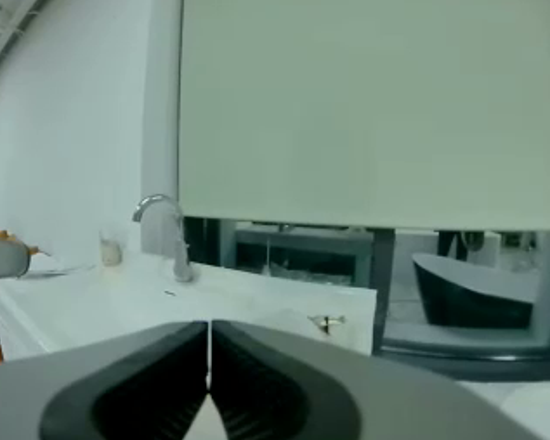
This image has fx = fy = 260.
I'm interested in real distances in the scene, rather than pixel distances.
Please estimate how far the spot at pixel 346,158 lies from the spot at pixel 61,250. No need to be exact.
135 cm
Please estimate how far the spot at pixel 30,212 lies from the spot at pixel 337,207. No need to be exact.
172 cm
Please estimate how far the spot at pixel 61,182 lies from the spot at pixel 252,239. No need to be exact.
105 cm
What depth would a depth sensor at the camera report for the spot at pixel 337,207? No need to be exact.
76 cm
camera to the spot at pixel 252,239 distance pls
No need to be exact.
145 cm
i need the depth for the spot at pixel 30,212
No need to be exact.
118 cm
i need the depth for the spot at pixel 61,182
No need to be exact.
100 cm
